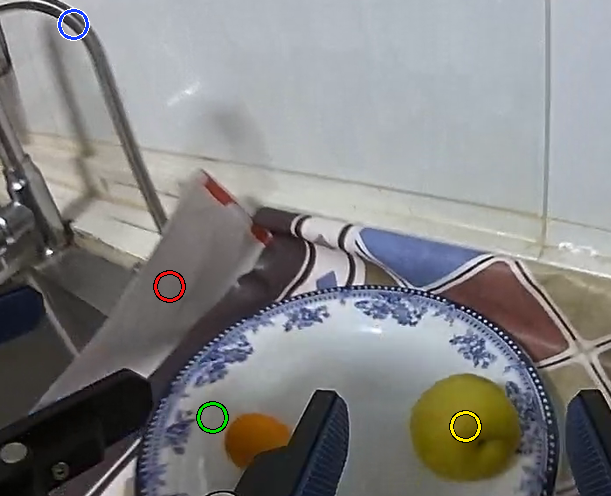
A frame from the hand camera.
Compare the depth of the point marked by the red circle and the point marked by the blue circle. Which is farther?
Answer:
The point marked by the red circle
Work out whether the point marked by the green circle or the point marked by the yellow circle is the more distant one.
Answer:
The point marked by the green circle
